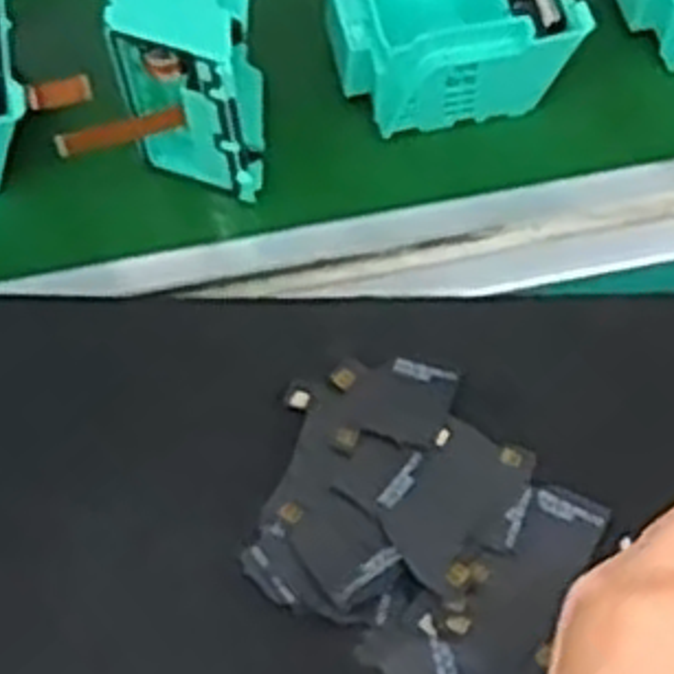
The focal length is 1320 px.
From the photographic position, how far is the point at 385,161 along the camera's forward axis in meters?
0.450

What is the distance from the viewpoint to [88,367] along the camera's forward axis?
40.2 cm

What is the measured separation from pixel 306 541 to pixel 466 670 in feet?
0.177

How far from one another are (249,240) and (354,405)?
77 mm

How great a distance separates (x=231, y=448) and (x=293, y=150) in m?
0.120

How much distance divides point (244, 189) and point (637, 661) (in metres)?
0.223

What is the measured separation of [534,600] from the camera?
362mm

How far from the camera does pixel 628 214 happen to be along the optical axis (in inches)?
16.94

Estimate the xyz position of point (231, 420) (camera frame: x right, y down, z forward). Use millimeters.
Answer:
(-30, 24, 387)

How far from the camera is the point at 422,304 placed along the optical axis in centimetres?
40.3

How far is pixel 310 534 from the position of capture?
14.48 inches

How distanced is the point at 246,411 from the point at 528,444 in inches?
3.20

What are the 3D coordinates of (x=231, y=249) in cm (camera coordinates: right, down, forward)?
(-3.4, -2.9, 42.9)

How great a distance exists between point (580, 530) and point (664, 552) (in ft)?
0.250

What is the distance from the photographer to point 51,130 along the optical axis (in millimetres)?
464

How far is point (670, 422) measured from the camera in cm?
38.0

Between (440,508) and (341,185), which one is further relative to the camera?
(341,185)

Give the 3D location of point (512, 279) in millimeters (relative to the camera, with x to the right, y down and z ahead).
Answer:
(55, -18, 413)

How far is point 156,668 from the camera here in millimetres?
355

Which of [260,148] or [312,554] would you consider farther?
[260,148]
